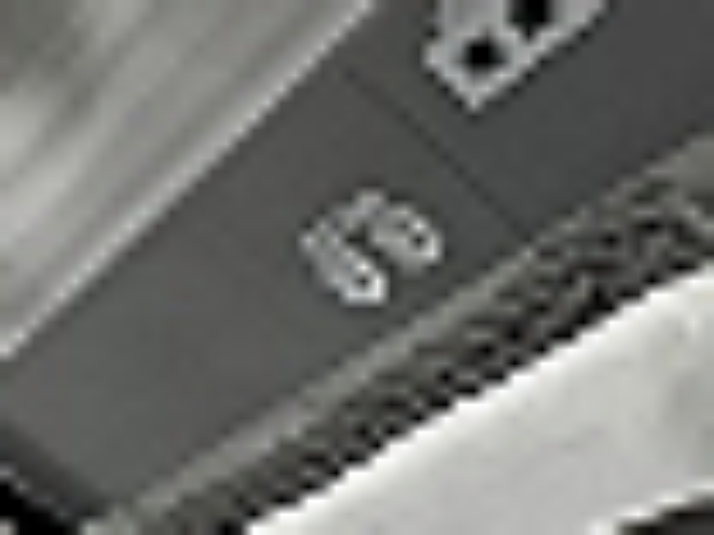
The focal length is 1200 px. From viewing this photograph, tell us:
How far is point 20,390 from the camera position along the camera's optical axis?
0.746 meters

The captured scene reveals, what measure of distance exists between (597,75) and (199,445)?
0.351m

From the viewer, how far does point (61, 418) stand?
74.7 cm

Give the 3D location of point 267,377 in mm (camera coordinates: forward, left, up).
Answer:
(660, 50, -61)

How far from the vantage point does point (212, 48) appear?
23.17 inches

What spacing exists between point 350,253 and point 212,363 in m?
0.126

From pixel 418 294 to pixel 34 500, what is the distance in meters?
0.348

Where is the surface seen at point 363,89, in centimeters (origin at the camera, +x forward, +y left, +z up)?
(52.6, -0.2, 7.6)

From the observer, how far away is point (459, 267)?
0.570m

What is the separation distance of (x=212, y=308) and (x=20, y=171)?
143mm

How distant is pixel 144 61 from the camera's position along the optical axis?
605 mm

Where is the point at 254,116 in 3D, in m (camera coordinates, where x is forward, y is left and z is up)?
(0.608, 0.053, 0.075)

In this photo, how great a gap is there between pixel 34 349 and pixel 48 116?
0.153 m

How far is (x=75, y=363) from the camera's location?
709 mm

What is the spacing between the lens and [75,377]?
0.719 meters

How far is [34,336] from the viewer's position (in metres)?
0.719

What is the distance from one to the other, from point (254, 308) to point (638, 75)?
0.780 feet

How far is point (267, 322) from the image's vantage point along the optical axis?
63.3cm
